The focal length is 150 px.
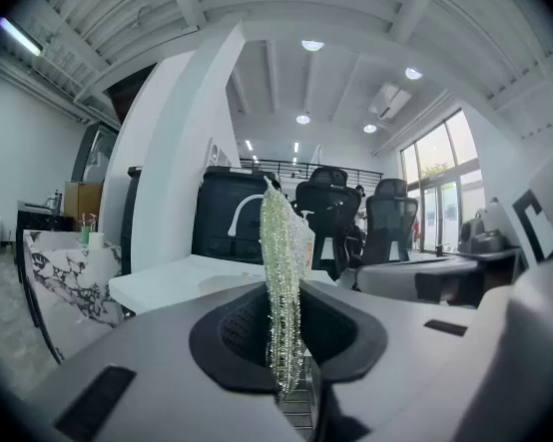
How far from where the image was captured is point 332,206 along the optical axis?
1.019m

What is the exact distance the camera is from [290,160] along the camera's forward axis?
5785 millimetres

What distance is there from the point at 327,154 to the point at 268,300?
648.5cm

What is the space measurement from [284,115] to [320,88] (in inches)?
72.47

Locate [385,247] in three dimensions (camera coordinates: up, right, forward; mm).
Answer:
(-235, 892, 1060)

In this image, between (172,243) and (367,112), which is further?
(367,112)

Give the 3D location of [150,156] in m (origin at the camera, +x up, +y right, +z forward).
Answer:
(0.304, -0.620, 0.575)

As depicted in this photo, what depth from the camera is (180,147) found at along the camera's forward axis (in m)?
0.583

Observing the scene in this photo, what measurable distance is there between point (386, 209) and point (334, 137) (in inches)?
230.18

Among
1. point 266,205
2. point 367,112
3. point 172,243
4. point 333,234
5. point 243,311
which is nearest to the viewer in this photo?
point 243,311

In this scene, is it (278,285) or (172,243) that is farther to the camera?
(172,243)

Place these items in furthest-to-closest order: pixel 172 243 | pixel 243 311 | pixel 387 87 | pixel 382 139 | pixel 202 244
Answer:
pixel 382 139
pixel 387 87
pixel 202 244
pixel 172 243
pixel 243 311

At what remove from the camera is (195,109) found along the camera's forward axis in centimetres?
59.8

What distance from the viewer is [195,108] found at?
59.7cm

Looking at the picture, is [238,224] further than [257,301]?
Yes

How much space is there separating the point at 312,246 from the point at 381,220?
847 millimetres

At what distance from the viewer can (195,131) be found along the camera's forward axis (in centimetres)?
65.7

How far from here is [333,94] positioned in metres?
4.074

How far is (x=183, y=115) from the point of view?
571 millimetres

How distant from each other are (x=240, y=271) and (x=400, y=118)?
6.965 meters

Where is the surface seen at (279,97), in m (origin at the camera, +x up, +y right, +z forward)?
(4.731, 0.089, 4.696)

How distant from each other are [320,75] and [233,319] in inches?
233.08

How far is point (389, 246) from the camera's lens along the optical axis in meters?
1.043
